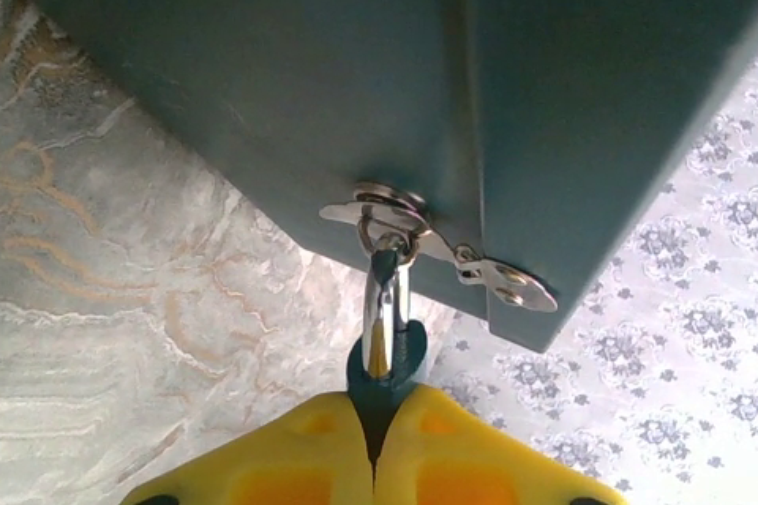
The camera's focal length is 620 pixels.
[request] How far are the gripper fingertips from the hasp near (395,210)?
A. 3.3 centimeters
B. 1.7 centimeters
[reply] A
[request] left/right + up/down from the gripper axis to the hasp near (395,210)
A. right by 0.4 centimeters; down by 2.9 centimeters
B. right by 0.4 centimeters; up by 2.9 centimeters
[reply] B
